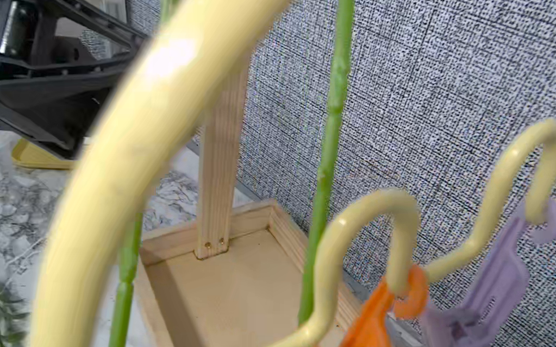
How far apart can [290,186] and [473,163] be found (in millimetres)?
303

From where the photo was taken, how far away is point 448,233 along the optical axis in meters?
0.445

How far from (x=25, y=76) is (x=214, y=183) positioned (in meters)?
0.280

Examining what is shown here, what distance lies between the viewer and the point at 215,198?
47.3 centimetres

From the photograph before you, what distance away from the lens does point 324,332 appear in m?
0.090

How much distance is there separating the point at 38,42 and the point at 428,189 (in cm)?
41.1

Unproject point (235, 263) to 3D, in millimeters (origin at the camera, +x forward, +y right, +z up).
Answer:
(530, -63, -124)

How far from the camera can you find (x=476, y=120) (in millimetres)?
392

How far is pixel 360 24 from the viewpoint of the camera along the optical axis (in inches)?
18.25

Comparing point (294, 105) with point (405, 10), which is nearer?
point (405, 10)

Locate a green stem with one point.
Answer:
[337,68]

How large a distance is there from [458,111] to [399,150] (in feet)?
0.281

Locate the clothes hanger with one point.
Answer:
[120,155]

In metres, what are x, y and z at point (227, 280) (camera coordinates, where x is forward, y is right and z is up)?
(0.505, -0.071, -0.141)

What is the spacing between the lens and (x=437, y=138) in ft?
1.407

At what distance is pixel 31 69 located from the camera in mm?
190

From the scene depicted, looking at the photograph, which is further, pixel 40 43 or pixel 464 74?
pixel 464 74

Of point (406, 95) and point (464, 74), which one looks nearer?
point (464, 74)

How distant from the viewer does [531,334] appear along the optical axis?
398mm
